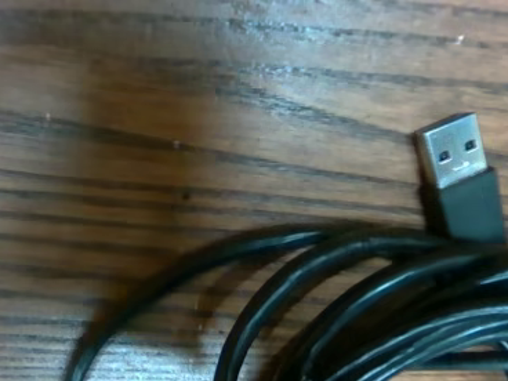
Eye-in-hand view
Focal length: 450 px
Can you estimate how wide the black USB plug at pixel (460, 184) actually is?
About 17 mm
